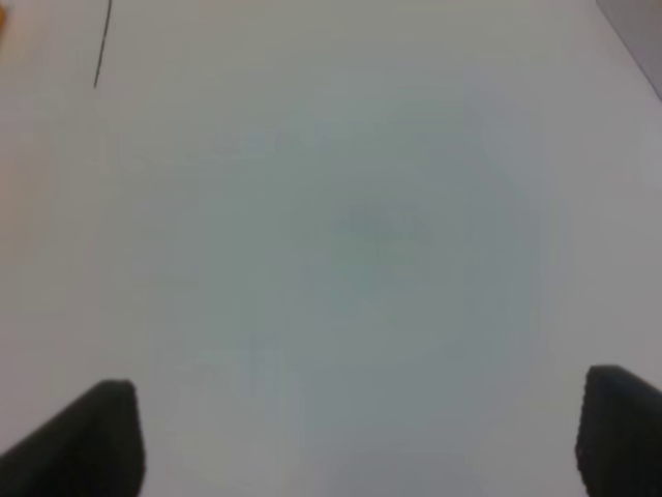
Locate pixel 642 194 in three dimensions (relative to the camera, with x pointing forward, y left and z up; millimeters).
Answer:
(474, -230, 41)

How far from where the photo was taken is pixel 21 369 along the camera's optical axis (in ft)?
1.259

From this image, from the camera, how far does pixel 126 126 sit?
1.718 feet

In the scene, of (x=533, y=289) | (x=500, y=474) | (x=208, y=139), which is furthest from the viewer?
(x=208, y=139)

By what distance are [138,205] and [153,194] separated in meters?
0.015

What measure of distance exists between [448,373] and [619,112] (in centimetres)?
29.6

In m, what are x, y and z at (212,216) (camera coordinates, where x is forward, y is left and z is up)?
(0.462, 0.088, 0.024)

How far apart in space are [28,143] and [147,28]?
0.580ft

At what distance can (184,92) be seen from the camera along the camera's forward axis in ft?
1.811

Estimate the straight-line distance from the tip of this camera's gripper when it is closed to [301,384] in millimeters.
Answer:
263

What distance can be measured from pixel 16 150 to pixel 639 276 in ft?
1.557

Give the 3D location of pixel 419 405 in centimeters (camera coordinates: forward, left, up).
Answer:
(36.9, -5.0, -9.1)

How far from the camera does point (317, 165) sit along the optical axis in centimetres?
49.5

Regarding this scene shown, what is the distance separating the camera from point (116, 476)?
10.2cm

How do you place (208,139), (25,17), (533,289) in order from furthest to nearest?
(25,17) → (208,139) → (533,289)

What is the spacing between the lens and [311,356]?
0.389 m

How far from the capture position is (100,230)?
454 mm

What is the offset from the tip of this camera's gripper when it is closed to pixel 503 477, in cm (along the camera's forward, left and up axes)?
(22.2, -8.9, -9.3)

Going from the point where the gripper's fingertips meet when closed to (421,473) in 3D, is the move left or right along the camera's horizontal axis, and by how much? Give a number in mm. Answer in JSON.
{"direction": "right", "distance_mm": 45}

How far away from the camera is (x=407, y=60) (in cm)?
58.1

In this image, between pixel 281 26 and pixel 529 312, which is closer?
pixel 529 312

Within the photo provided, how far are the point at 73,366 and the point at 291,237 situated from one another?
0.534 feet

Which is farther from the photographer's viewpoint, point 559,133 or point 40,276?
point 559,133

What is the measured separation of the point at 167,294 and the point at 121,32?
0.318 metres

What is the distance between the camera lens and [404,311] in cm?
41.0

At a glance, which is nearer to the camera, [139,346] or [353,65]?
[139,346]

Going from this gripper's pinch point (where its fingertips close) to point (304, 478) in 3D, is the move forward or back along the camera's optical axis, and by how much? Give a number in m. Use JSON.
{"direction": "forward", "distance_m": 0.222}
